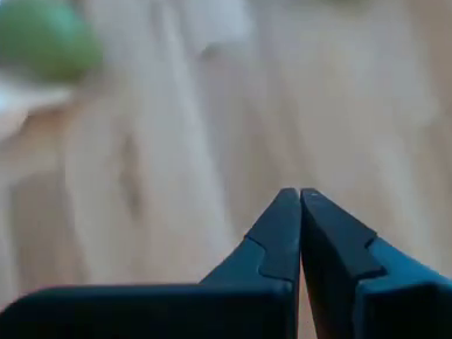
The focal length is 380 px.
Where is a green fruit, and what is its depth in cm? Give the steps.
Position in the image: (44, 37)
Edges: (30, 71), (66, 2)
Span in the image = sqrt((66 - 30)^2 + (71 - 2)^2) = 78 px
Actual span ≈ 4.5 cm
Distance from the camera = focal length * actual span / span in the image = 380 * 4.5 / 78 = 21.9 cm
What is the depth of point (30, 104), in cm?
22.2
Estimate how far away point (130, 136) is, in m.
0.228
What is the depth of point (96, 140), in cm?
23.1
